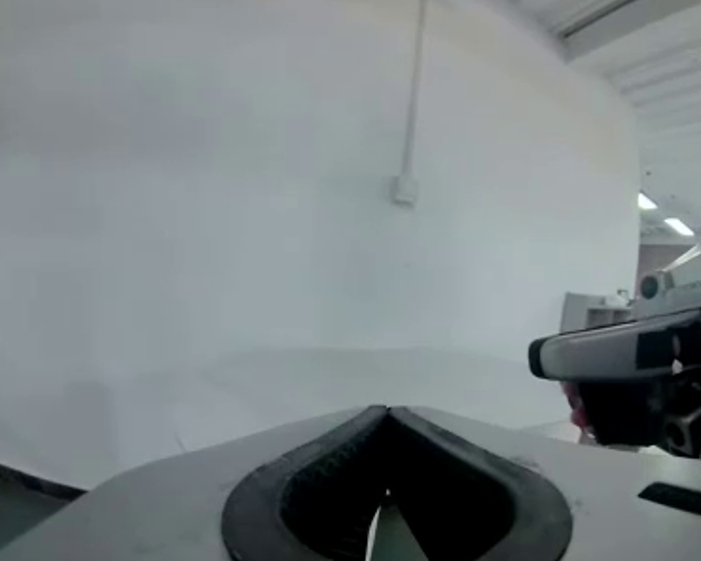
how far away is the surface at (563, 27) from the camera in this shot
(Unit: inches) Number only.
41.1
how far away is the surface at (370, 279) from the camera in this shot
(Unit: inches) Number only.
38.5
how far away is the surface at (186, 133) from the camera in this shot
(Unit: inches) Number only.
30.6
how far away is the surface at (476, 50) from the camera in this shot
(Unit: inches) Number only.
39.1
how far away is the surface at (161, 362) from the camera in this shot
(Unit: inches) Number only.
32.7
